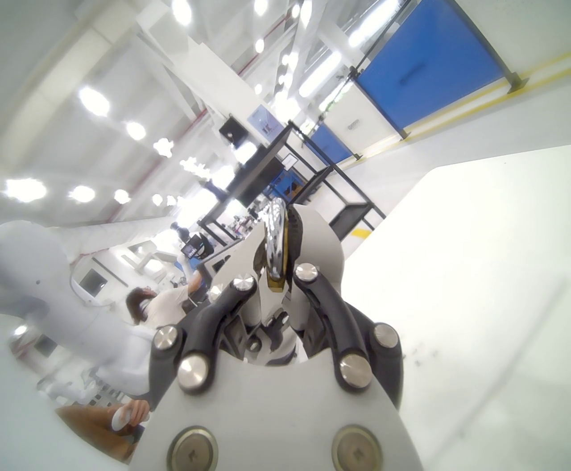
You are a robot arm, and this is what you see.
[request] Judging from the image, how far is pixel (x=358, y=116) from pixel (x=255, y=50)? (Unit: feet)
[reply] 7.6 ft.
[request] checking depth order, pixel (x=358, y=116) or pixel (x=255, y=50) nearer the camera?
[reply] Pixel (x=358, y=116).
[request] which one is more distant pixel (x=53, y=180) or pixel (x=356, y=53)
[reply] Pixel (x=356, y=53).
